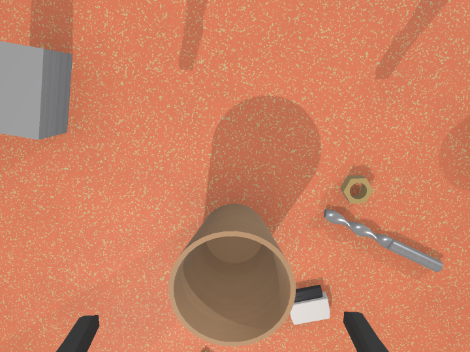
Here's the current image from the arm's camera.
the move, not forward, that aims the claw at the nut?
0.106 meters right, then 0.016 meters up
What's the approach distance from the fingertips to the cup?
Around 0.104 meters
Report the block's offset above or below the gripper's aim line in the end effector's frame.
0.094 meters up
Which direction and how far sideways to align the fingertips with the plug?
0.070 meters right
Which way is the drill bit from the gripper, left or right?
Right
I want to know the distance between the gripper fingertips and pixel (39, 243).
Around 0.204 meters
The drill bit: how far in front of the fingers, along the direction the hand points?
Around 0.119 meters
